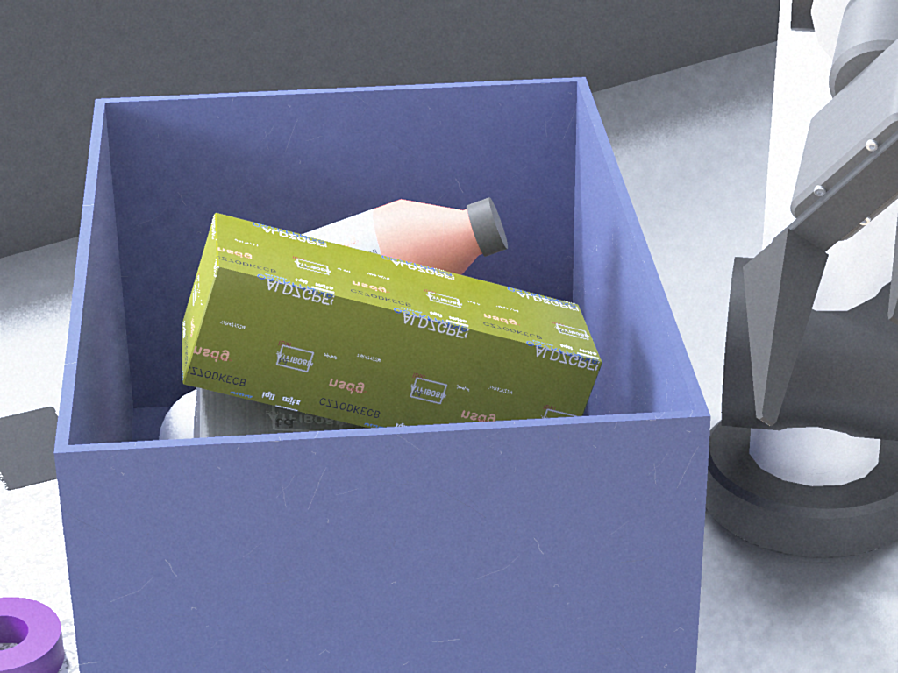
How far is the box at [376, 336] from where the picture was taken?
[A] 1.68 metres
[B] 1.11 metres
B
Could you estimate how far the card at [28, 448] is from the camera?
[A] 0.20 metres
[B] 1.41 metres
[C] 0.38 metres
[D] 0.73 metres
B
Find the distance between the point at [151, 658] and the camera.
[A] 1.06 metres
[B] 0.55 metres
A
